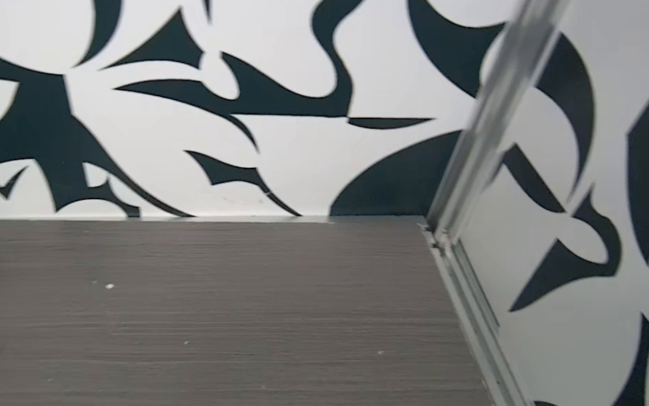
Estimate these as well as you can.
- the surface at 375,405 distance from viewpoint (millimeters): 454
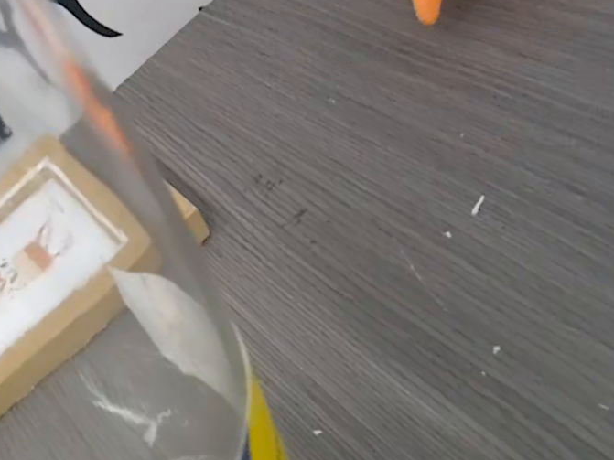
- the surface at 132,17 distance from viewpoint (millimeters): 474
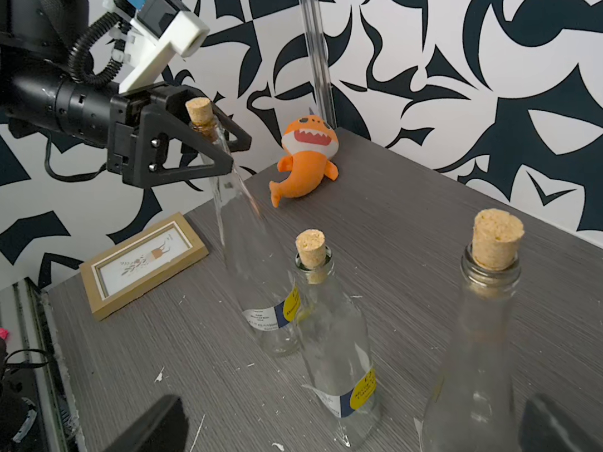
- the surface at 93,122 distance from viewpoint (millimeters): 352
